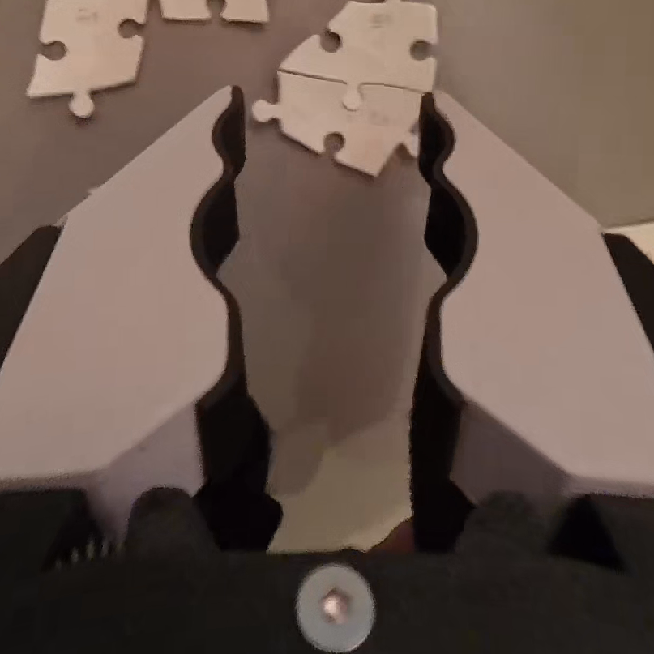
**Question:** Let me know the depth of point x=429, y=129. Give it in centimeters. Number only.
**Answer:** 12.1

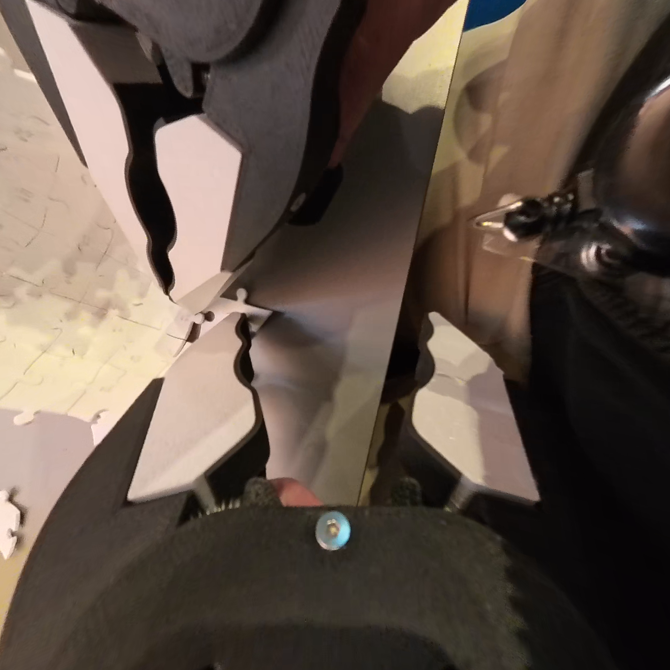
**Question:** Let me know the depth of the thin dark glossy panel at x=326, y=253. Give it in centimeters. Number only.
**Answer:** 13.9

